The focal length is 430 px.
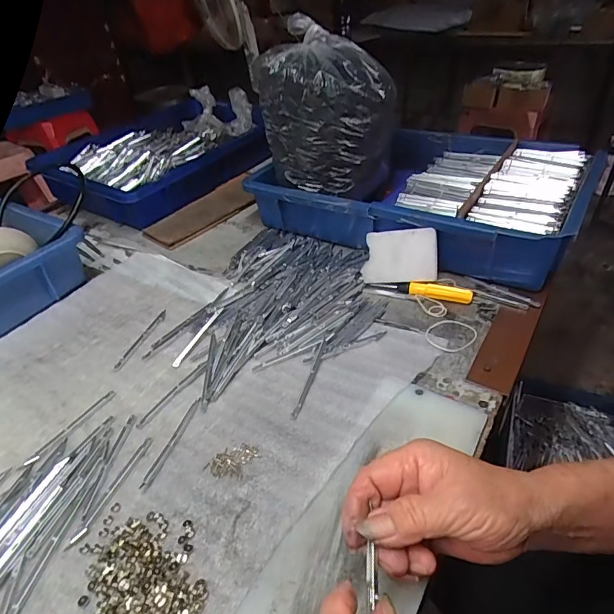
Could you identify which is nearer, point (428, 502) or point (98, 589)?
point (428, 502)

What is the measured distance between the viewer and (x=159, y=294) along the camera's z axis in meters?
0.533

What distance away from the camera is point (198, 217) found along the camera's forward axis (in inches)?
26.93

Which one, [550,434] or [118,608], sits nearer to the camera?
[118,608]

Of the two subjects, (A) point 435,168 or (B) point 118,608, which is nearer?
(B) point 118,608

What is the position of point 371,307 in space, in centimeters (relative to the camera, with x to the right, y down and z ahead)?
(7.2, 0.0, 47.6)

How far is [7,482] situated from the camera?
1.145 ft

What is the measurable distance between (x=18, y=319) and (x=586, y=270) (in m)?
1.499

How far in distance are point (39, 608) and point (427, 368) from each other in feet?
1.132

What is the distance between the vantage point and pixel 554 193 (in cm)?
50.2

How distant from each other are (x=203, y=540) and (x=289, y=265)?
1.089ft

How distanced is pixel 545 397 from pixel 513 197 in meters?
0.729

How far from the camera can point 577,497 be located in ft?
0.806

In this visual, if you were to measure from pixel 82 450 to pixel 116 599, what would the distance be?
131 mm

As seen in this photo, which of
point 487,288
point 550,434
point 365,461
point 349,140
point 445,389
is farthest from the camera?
point 550,434

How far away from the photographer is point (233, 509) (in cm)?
32.0

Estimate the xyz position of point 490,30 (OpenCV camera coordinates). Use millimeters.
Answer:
(526, -790, 1229)

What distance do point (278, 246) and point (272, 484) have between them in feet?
1.106

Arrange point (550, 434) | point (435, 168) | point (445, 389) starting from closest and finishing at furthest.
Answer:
point (445, 389)
point (435, 168)
point (550, 434)

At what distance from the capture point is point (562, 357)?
1.186 meters

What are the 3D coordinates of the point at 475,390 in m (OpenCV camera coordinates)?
(0.151, 0.075, 0.384)

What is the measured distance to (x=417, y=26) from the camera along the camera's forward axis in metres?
1.396

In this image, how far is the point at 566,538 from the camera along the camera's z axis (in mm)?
249
